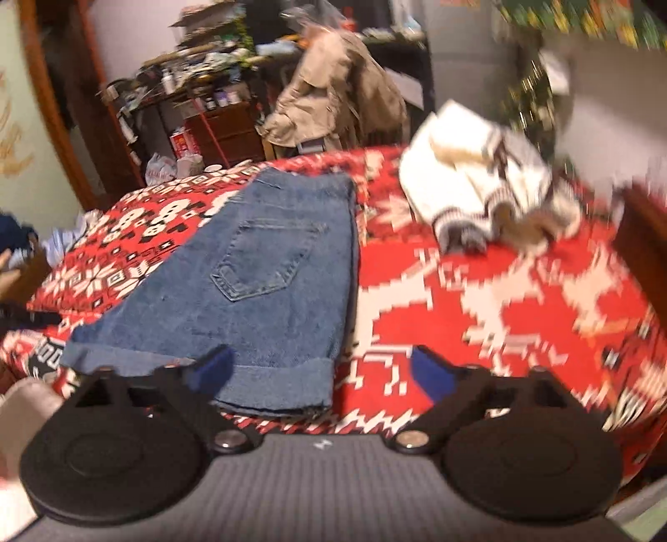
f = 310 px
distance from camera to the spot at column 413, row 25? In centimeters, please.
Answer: 121.1 centimeters
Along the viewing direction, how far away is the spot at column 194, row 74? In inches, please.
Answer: 63.6 inches
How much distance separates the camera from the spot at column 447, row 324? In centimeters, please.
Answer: 24.7 centimeters
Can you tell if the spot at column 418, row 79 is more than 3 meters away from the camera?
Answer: No
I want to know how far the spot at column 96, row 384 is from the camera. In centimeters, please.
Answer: 6.7 centimeters
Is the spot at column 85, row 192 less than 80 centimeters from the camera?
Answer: No
